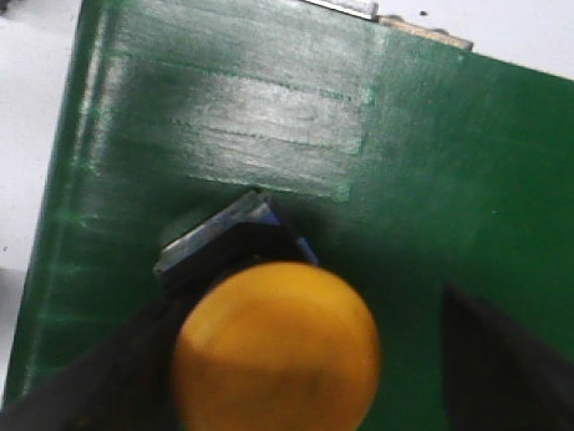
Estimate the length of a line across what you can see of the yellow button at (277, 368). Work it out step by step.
Real size ≈ 3.6 cm
Endpoints: (173, 368), (379, 368)
Size in the image = 379 − 173 = 206 px
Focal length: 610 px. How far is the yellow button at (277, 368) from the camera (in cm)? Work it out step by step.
Distance = focal length × real size / size in the image = 610 × 3.6 / 206 = 10.7 cm
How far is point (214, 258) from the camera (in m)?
0.15
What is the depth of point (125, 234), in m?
0.17
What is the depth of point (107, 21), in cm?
16.4
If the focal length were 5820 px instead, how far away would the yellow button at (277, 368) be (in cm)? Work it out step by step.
Distance = focal length × real size / size in the image = 5820 × 3.6 / 206 = 101.7 cm
